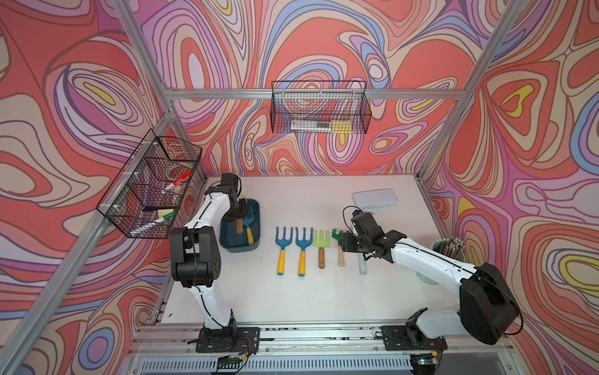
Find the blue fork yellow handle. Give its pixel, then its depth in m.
(303, 243), 0.982 m
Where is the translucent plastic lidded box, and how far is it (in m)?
(372, 198), 1.106 m
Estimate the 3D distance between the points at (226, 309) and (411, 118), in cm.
104.3
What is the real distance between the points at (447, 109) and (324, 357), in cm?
107.6
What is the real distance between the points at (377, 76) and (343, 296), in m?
0.85
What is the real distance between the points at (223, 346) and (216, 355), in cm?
7.0
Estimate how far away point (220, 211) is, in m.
0.64
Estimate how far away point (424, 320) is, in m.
0.62
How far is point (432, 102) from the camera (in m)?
0.96
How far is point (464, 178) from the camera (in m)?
0.94
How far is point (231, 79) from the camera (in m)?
0.90
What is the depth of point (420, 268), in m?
0.54
